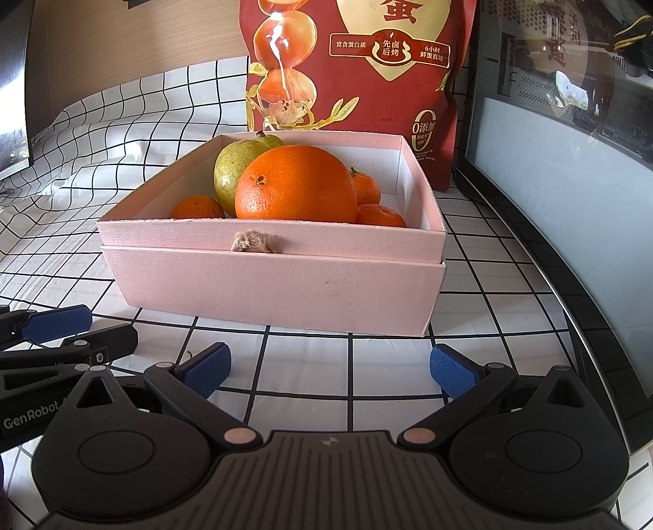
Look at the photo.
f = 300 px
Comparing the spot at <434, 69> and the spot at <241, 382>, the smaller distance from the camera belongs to the spot at <241, 382>.
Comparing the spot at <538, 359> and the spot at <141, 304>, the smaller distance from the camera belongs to the spot at <538, 359>.
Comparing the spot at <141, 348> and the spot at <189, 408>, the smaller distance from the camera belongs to the spot at <189, 408>.
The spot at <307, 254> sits 0.139 m from the camera.
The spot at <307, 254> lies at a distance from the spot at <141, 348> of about 0.118 m.
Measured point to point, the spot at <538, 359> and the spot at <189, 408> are 0.183 m apart.
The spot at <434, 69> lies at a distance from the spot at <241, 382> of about 0.301 m.
